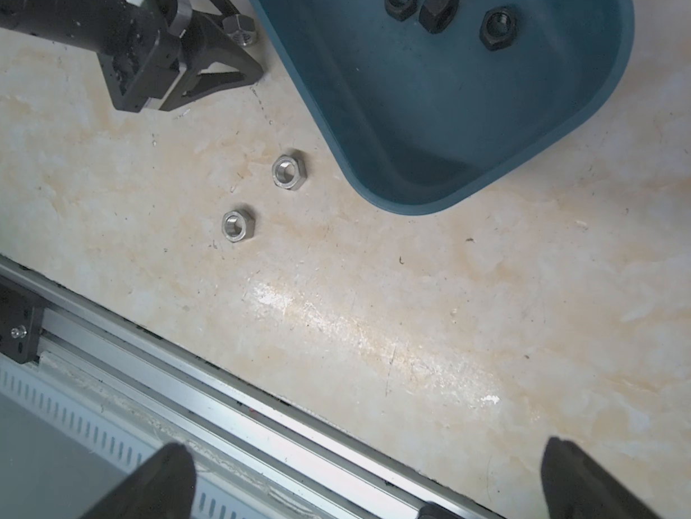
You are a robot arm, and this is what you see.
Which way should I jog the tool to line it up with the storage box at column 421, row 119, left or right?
right
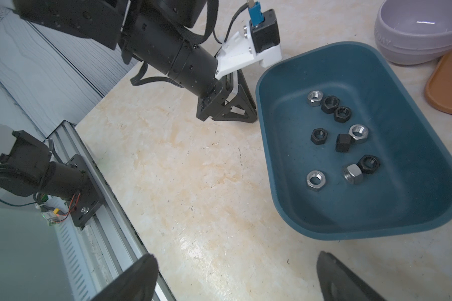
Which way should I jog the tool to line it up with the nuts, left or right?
right
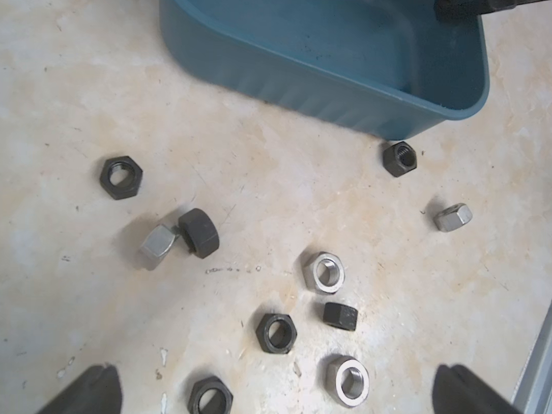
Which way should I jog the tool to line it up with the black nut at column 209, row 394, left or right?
left
